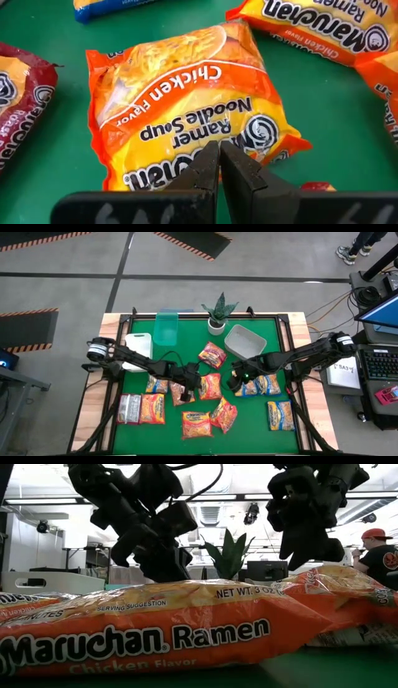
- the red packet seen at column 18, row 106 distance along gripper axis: 3.2 cm
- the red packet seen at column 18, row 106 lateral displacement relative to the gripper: 13.4 cm to the left
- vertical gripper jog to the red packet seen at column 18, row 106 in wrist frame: 1.4 cm up
